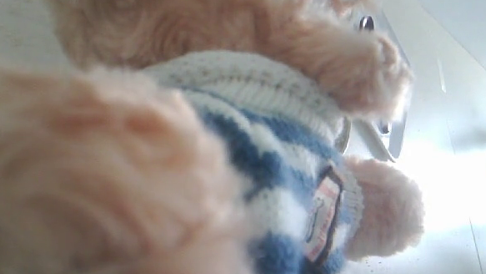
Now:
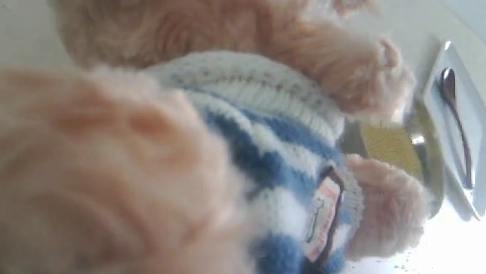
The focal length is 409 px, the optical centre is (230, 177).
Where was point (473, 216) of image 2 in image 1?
[388, 158]
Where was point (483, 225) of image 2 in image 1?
[398, 166]
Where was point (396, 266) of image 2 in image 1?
hidden
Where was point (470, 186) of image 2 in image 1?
[386, 131]
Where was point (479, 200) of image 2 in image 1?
[395, 142]
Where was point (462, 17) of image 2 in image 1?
out of view
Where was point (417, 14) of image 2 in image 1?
out of view
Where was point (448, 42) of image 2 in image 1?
out of view
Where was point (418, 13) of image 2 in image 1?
out of view
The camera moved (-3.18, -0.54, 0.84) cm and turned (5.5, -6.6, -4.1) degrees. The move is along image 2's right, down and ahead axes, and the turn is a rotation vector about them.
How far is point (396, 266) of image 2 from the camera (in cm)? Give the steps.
Match in image 1: hidden, so can't triangulate
Estimated depth: about 40.5 cm
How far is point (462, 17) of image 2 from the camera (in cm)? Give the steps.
Match in image 1: out of view, so can't triangulate
Estimated depth: about 83.1 cm
